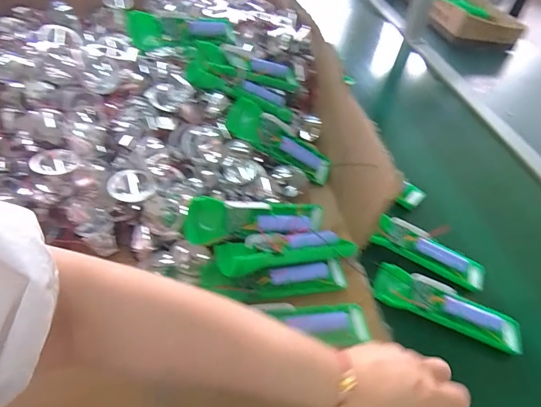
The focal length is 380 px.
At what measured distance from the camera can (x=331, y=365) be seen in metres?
0.27

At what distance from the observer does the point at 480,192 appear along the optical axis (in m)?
1.19

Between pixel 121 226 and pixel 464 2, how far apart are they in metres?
1.11

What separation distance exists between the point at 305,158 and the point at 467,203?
925 millimetres

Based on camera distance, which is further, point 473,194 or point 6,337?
point 473,194

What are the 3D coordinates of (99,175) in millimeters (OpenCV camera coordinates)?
(-174, -28, 388)

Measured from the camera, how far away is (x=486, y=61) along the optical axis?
991mm

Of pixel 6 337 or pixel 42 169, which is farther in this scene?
pixel 42 169

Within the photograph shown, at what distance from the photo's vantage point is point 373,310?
45.2 cm

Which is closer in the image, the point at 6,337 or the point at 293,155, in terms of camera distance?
the point at 6,337

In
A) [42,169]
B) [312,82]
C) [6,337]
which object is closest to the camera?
[6,337]

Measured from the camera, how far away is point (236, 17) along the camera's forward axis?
0.56 meters

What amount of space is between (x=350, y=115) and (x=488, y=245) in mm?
902

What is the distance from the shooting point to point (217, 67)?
46.7cm

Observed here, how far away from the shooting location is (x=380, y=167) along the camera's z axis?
42.8 centimetres

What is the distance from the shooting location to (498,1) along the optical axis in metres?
1.17

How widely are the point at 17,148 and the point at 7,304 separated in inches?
11.08

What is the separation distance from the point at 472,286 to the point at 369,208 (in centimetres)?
17.1

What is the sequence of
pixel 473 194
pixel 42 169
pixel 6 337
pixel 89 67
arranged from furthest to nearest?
pixel 473 194 > pixel 89 67 > pixel 42 169 > pixel 6 337

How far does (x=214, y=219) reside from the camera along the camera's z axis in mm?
400

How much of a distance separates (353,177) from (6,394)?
1.254 feet

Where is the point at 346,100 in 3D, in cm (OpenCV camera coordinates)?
(10.0, -13.6, 50.1)

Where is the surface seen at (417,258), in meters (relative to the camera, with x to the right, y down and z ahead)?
(0.189, 0.070, 0.489)
